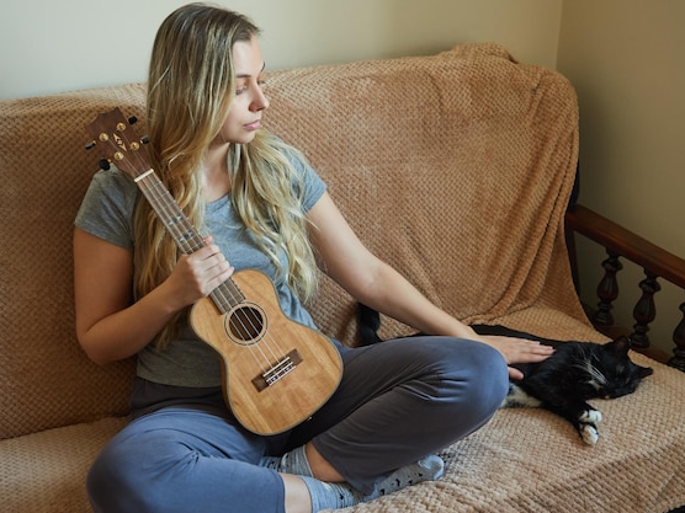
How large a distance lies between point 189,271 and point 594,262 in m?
1.28

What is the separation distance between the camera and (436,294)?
193 centimetres

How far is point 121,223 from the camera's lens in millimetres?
1473

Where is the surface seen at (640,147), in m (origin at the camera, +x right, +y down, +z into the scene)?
(0.73, -0.27, 2.03)

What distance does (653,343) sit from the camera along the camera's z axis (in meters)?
2.11

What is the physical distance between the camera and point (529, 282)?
2.02 meters

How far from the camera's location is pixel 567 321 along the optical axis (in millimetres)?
1964

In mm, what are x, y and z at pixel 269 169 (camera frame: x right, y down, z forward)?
(-138, -164, 1569)

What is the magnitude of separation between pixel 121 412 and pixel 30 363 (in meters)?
0.21

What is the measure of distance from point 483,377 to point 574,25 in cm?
117

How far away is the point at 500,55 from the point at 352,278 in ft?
2.33

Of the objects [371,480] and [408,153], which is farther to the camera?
[408,153]

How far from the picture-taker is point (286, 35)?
196cm

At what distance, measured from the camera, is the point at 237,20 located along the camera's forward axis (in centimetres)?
143

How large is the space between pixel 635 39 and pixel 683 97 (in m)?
0.20

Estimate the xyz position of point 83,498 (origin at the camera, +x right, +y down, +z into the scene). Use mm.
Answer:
(-443, 414, 1431)

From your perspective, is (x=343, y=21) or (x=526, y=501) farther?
(x=343, y=21)

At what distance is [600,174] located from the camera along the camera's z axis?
2.16 m

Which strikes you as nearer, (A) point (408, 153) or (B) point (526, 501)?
(B) point (526, 501)

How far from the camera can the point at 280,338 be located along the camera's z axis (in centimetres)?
149

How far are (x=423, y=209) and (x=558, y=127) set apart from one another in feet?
1.29
